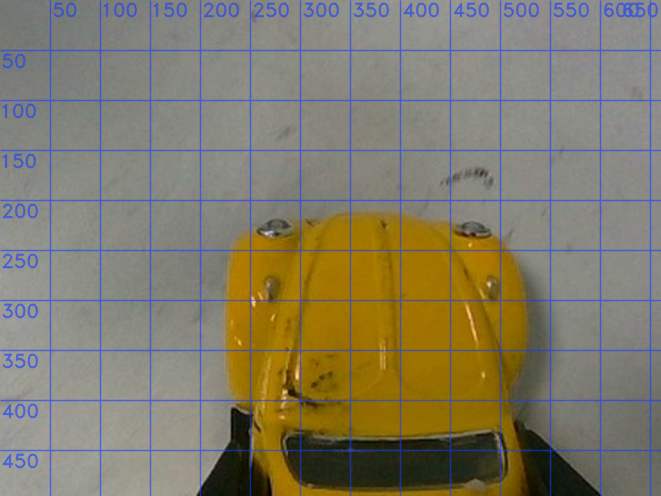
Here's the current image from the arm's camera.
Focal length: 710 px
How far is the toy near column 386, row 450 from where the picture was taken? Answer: 8.7 centimeters.
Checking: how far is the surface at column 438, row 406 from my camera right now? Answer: 9.1 centimeters.
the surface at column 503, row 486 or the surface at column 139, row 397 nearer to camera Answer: The surface at column 503, row 486.
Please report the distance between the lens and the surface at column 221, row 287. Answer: 11.6 centimeters.
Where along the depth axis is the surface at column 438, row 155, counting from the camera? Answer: 13.0 centimeters.
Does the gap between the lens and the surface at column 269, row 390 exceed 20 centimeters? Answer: No.
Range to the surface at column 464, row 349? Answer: 9.4 centimeters.
